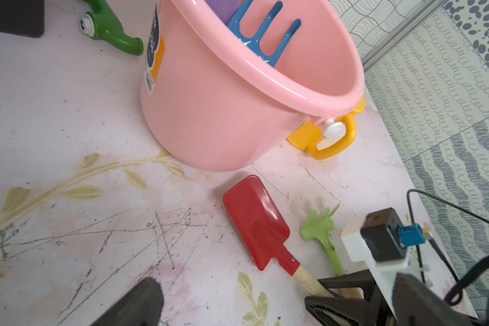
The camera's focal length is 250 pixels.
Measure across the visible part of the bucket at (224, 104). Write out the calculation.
True size: about 21.1 cm
Edges: (147, 53), (357, 53)
Size in pixels = 357 - 147 = 210 px
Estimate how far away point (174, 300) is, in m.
0.227
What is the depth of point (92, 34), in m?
0.286
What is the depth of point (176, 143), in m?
0.258
